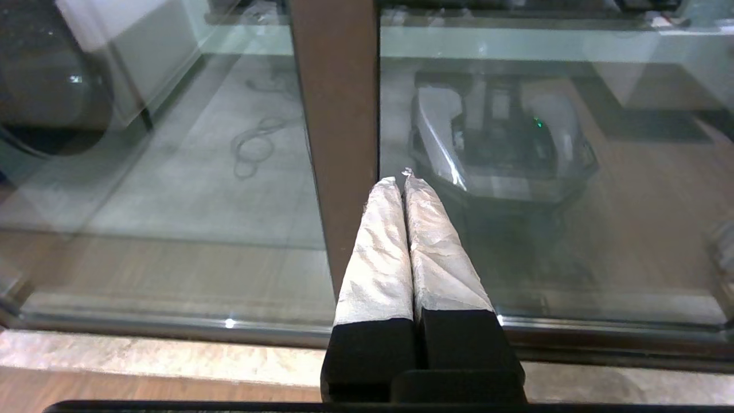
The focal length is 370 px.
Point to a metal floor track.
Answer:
[172, 327]

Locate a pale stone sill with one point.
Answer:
(143, 358)

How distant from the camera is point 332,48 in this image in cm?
20.6
